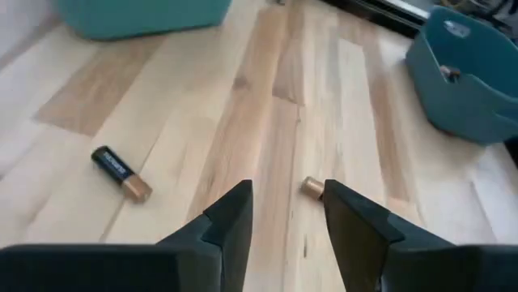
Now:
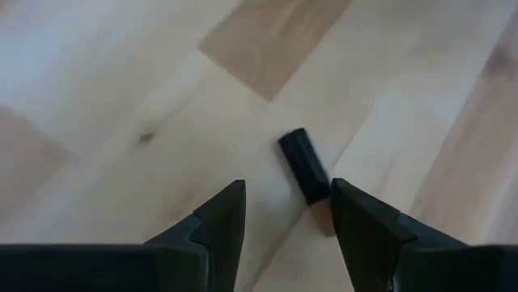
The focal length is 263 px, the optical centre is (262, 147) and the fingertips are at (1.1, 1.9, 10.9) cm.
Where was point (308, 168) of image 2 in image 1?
[114, 167]
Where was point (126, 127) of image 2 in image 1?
out of view
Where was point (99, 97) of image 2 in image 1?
out of view
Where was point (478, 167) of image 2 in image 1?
[241, 138]
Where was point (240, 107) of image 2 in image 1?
[70, 145]
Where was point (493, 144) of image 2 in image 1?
[246, 124]
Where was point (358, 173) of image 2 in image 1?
[163, 162]
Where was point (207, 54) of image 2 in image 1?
[40, 119]
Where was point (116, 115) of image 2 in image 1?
out of view
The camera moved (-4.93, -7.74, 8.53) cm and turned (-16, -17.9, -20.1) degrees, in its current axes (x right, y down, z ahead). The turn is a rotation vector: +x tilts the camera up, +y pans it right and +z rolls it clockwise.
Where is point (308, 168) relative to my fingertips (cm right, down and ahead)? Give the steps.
Same point in image 1: (114, 167)
Lens distortion: small
Without the rotation = (114, 167) rotated by (16, 17.9, 20.1) degrees = (218, 60)
Shift in y = 60 - 168 = -108 px
Pixels from centre = 60 - 147 = -87 px
Depth = (focal length · move down - pixels from centre · move ahead) / shift = (263 · (-7.74) - (-87) · 8.53) / (-108) = (-2035.62 - (-742.11)) / (-108) = -1293.51 / (-108) = 12.0 cm
Right of the camera = (x - centre x) · depth / focal length = (308 - 262) · 12.0 / 263 = 2.1 cm
Down from the camera = (y - centre y) · depth / focal length = (168 - 147) · 12.0 / 263 = 1.0 cm
Offset = (right, down, depth) - fingertips = (2.1, 1.0, 12.0) - (1.1, 1.9, 10.9) = (1.0, -0.9, 1.1) cm
Would closing now pinch that exact spot? maybe
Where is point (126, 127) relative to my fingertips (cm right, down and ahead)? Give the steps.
Same point in image 1: out of view, so can't triangulate
Estimated depth ≈ 11.6 cm
Right of the camera = (x - centre x) · depth / focal length = (126 - 262) · 11.6 / 263 = -6.0 cm
Down from the camera = (y - centre y) · depth / focal length = (127 - 147) · 11.6 / 263 = -0.9 cm
Offset = (right, down, depth) - fingertips = (-6.0, -0.9, 11.6) - (1.1, 1.9, 10.9) = (-7.1, -2.8, 0.7) cm
Would closing now pinch that exact spot? no
